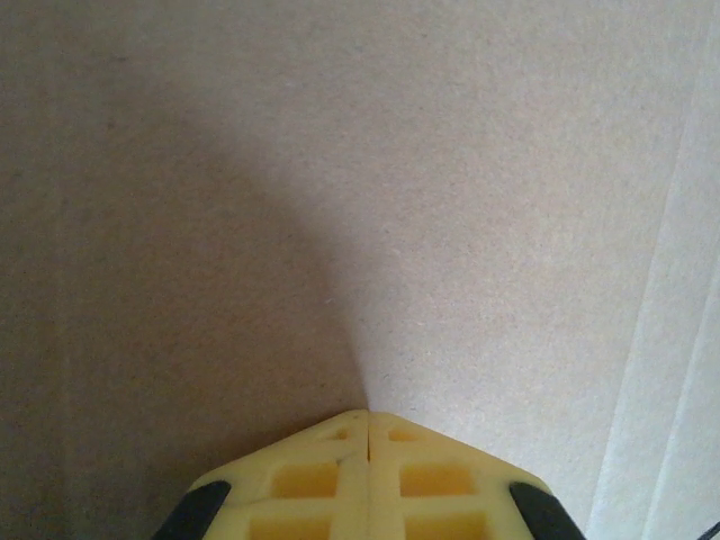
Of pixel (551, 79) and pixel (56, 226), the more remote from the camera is pixel (551, 79).
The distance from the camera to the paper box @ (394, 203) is 8.8 centimetres.
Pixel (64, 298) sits 6.3 centimetres from the camera.
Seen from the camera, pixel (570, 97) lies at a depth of 10.7 centimetres.
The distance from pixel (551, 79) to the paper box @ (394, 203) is 5.1 centimetres.
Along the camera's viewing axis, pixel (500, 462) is 7.0 centimetres out.
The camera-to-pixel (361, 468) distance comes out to 6.9 centimetres.
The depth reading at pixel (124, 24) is 5.9 centimetres.
